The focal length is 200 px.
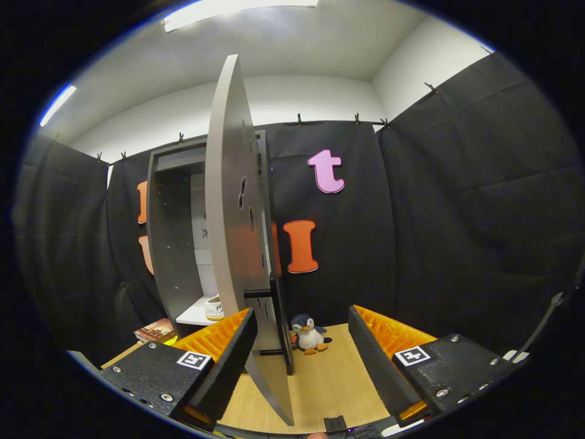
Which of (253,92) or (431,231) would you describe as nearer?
(431,231)

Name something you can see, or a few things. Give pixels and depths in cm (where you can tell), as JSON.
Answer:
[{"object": "door", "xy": [234, 231]}, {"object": "shoe", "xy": [214, 307], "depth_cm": 52.8}]

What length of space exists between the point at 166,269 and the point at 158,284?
2.77 inches

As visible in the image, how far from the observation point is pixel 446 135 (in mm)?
567

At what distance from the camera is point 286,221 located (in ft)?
3.14

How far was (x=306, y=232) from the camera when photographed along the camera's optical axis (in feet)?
3.13

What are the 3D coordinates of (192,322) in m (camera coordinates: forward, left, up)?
(0.490, 0.321, -0.363)

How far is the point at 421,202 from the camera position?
2.571ft

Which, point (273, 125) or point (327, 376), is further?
point (273, 125)

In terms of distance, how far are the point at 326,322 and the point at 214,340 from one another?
101.9 centimetres

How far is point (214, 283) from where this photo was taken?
76.1cm

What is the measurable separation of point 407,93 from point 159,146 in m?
1.62

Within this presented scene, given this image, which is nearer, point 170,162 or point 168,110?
point 170,162

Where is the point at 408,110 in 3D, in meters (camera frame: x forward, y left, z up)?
(0.731, -0.570, 0.645)

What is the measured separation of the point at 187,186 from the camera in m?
0.76

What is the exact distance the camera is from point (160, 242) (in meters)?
0.53

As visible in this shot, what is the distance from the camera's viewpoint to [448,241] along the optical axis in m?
0.64

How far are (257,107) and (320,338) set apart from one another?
1530 millimetres
